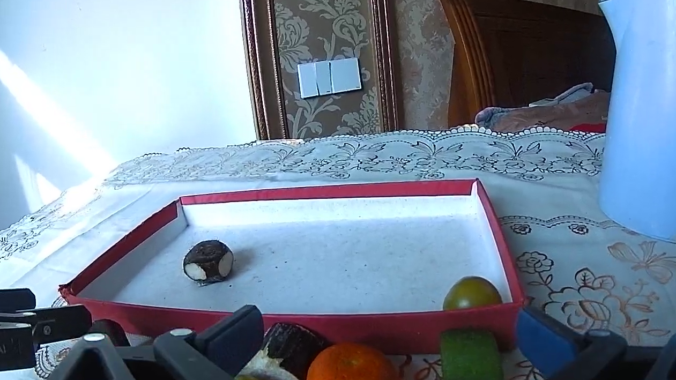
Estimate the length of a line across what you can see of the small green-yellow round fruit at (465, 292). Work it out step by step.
Physical size: about 2.8 cm
Edge pixels: (447, 294), (496, 289)
Size in the image = sqrt((496 - 447)^2 + (294 - 289)^2) = 49 px
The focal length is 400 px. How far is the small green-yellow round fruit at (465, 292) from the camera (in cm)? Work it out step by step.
Distance from the camera = focal length * physical size / size in the image = 400 * 2.8 / 49 = 22.9 cm
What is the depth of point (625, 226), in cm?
33.1
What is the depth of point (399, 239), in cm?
33.9
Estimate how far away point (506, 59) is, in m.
1.248
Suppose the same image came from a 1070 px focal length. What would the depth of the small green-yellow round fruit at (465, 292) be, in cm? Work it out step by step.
Distance from the camera = focal length * physical size / size in the image = 1070 * 2.8 / 49 = 61.1 cm
